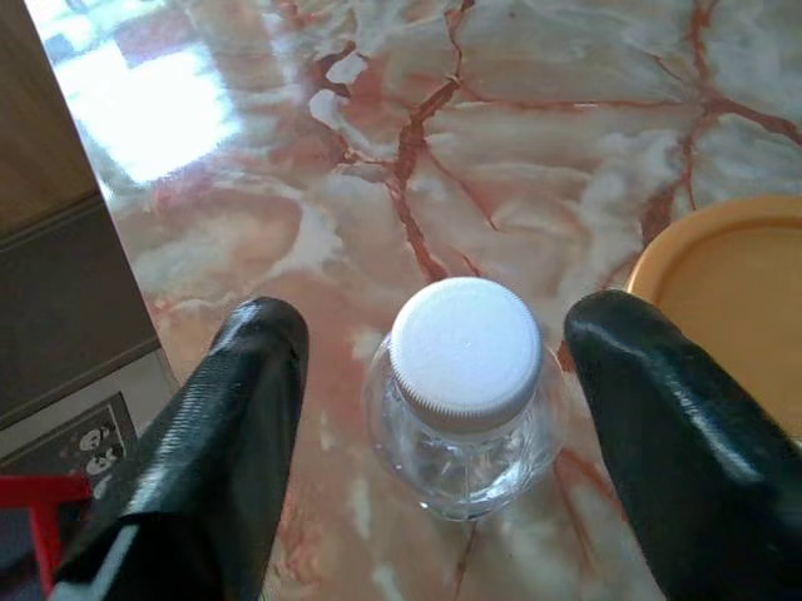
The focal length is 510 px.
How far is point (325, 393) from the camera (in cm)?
22.5
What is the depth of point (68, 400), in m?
1.025
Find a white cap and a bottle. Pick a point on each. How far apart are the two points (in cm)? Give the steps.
White cap: pixel (466, 351), depth ≈ 8.7 cm
Bottle: pixel (464, 388), depth ≈ 8.4 cm
Offset across the image ≈ 0.6 cm
Depth offset = 8.7 − 8.4 = 0.3 cm
Distance = √(offset across the image² + depth offset²) = √(0.6² + 0.3²) = 0.7 cm
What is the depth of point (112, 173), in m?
0.300
